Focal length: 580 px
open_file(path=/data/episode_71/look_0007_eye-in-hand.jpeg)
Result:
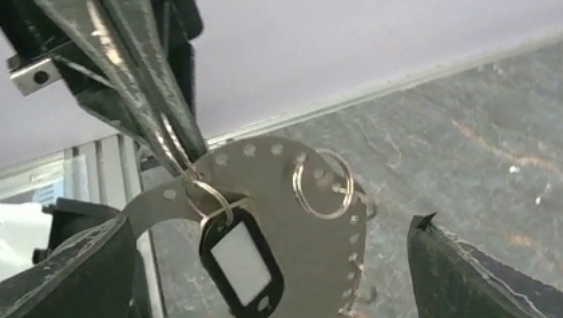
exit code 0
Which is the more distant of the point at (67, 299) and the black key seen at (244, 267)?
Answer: black key seen at (244, 267)
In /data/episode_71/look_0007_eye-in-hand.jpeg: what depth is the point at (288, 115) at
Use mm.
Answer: 755
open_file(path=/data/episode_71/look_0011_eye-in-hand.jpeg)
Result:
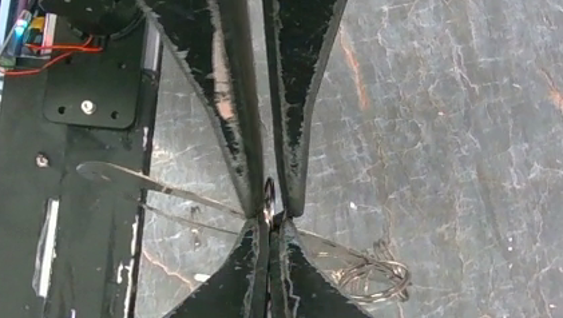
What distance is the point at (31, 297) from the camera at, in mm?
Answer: 419
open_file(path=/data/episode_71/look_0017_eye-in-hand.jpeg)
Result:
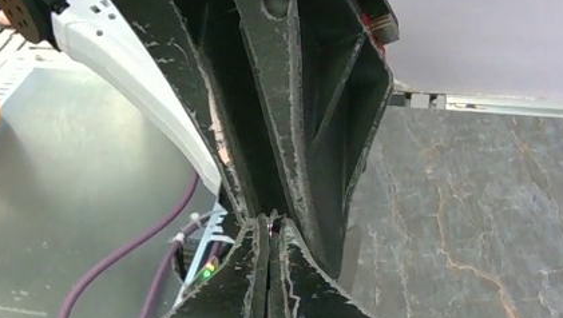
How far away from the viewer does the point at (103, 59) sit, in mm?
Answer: 455
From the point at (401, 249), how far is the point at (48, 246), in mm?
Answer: 346
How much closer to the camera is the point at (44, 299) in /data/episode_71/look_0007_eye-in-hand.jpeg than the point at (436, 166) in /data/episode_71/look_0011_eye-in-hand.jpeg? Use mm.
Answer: 379
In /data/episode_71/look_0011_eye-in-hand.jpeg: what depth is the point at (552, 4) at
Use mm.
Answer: 503
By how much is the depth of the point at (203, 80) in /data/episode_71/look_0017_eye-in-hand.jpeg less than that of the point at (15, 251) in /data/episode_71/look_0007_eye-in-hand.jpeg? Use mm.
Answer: 220
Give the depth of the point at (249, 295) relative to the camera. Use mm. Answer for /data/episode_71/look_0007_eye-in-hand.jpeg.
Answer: 188
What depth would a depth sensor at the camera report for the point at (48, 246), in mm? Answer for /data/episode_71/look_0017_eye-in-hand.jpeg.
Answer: 574
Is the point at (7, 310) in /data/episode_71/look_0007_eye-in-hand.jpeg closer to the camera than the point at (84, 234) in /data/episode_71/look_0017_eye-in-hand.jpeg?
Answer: yes
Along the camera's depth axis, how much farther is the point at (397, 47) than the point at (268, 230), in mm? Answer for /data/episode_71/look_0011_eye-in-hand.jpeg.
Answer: 352
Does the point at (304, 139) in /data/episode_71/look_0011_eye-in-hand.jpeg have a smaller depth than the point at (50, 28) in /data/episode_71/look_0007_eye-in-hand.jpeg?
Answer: yes
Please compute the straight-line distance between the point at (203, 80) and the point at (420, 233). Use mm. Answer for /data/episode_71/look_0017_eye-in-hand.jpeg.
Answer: 405
